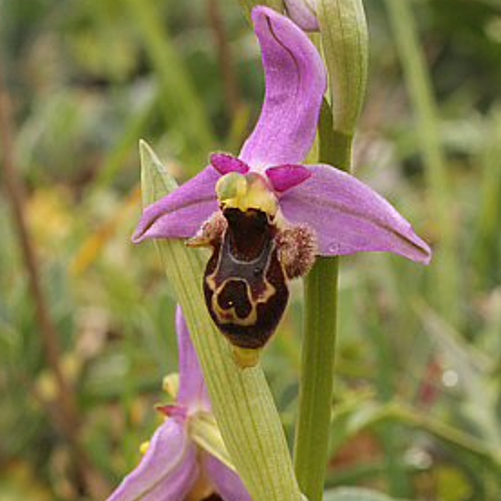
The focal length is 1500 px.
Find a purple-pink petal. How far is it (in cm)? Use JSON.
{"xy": [284, 93], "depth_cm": 12.1}
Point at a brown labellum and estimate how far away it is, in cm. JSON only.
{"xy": [250, 274], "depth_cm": 12.0}
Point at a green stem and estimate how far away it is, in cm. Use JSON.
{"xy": [311, 487], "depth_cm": 12.9}
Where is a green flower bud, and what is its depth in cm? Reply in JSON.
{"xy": [330, 0], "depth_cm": 12.0}
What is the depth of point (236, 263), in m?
0.120
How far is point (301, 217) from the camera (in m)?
0.122
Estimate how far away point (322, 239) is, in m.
0.121
